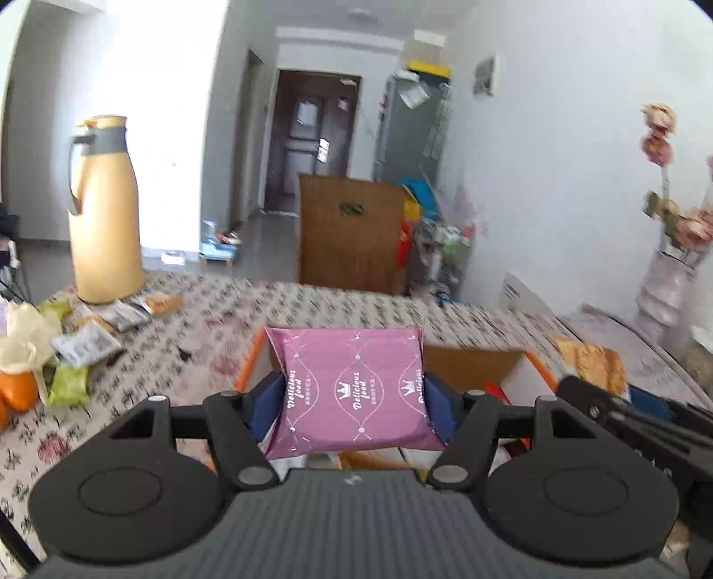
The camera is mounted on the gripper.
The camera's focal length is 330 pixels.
Input: What's nearer the camera in this picture, point (x=239, y=330) or point (x=224, y=365)? Answer in a sentence.
Output: Point (x=224, y=365) sits closer.
Input: Please tell me the depth of point (x=381, y=326) as seen from the camera. No need to be exact. Answer in a sentence.
Output: It's roughly 534mm from the lens.
Input: What depth does the camera see point (x=225, y=441) at? No need to be exact. Tell me briefly.
Output: 71mm from the camera.
Input: What distance is point (x=492, y=501) from the camera at? No need to be exact. Tell me briefly.
Output: Maybe 49mm.
Input: From where the camera stands, is point (x=559, y=76) or point (x=427, y=422) closer? Answer in a sentence.
Output: It's point (x=427, y=422).
Input: Tell me the distance between point (x=427, y=422) and point (x=239, y=330). No need to be exact. Tell me briefly.
Output: Straight line: 383mm.
